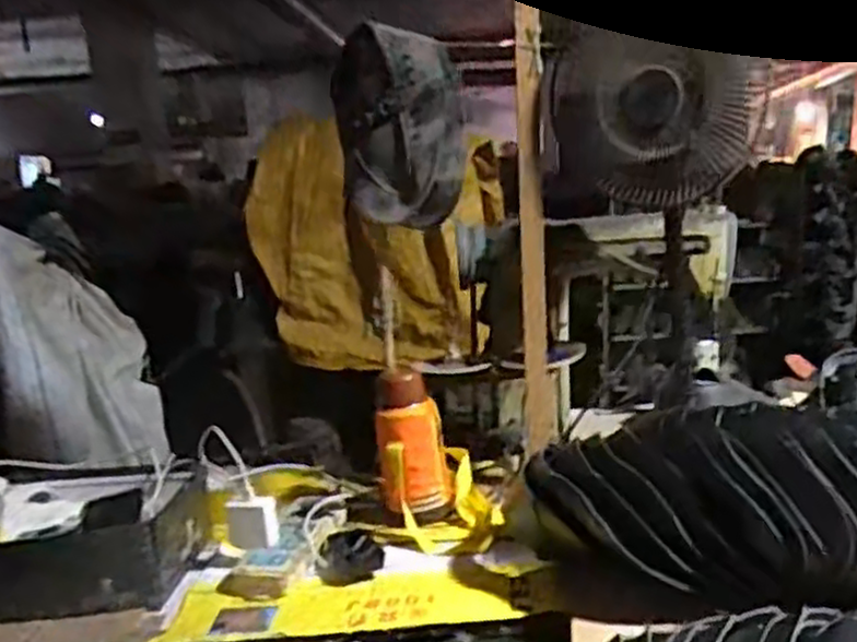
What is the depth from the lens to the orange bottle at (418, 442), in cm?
114.5
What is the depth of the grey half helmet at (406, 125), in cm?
114.9
